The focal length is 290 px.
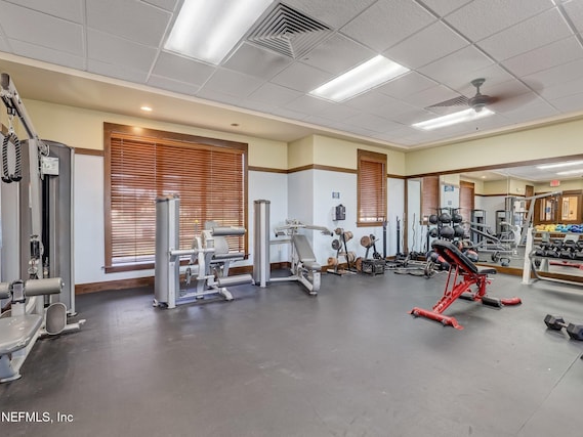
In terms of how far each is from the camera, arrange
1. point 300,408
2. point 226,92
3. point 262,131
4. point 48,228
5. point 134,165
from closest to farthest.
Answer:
point 300,408, point 48,228, point 226,92, point 134,165, point 262,131

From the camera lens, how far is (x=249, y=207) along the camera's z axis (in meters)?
6.34

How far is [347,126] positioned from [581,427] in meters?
5.24

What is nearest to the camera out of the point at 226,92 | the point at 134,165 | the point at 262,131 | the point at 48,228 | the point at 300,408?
the point at 300,408

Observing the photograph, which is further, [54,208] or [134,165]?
[134,165]

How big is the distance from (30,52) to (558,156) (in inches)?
318

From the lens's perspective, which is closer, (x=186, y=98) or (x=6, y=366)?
(x=6, y=366)

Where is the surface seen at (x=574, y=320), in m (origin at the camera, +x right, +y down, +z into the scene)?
(3.41, 1.23, 3.52)

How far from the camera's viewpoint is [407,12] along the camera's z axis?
8.42 feet

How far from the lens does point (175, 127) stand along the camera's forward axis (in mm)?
5479

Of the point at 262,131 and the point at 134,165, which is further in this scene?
the point at 262,131

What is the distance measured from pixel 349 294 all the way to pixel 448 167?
4503 millimetres

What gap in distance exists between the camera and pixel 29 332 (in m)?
2.05

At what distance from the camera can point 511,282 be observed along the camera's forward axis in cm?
546

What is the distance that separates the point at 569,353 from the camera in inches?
106

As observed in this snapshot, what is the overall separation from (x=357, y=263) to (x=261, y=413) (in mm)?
5117

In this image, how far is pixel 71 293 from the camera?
11.8ft

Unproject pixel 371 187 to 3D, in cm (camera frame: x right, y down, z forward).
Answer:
(206, -80, 746)

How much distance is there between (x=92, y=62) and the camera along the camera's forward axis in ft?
11.1

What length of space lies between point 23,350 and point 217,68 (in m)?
3.50

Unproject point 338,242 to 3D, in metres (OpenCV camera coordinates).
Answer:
(1.01, 0.51, 6.23)

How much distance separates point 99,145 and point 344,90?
4.08m

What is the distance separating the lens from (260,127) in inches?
226
